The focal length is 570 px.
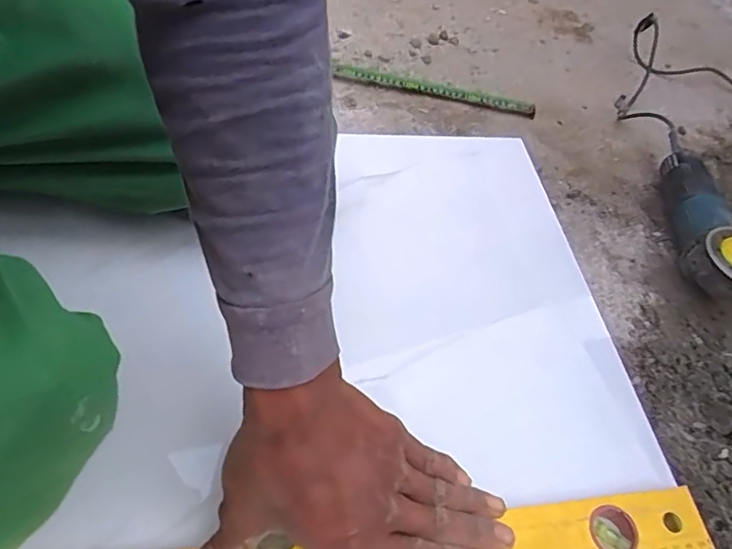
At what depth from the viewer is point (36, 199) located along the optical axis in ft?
1.54

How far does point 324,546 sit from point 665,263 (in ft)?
1.99

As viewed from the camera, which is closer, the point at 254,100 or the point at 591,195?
the point at 254,100

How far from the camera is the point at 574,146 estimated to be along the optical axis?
882 mm

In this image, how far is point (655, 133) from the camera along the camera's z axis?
86.9cm

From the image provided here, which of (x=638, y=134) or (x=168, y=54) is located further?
(x=638, y=134)

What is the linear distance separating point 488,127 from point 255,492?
0.70 m

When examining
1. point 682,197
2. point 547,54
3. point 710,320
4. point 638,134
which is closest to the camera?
point 710,320

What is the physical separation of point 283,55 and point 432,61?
0.80 metres

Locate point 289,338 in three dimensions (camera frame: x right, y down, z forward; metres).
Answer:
(-0.036, 0.030, 0.269)

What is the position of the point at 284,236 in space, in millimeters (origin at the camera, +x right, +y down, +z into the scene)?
(-37, -18, 265)

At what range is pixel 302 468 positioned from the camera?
0.29 meters

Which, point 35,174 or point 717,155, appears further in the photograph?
point 717,155

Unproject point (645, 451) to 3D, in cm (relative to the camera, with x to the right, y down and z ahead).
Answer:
(23.2, 14.6, 45.6)

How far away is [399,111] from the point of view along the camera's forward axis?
87.3 centimetres

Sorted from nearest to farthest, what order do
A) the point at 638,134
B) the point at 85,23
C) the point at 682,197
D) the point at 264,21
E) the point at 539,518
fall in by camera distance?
the point at 264,21 → the point at 539,518 → the point at 85,23 → the point at 682,197 → the point at 638,134

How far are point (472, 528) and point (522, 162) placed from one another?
1.439ft

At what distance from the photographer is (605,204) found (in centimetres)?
78.2

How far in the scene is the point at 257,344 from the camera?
26.8cm

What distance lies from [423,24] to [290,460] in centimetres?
97.8

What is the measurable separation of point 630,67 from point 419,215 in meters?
0.62

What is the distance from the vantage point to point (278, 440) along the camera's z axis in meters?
0.28

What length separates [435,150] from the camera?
0.73 m
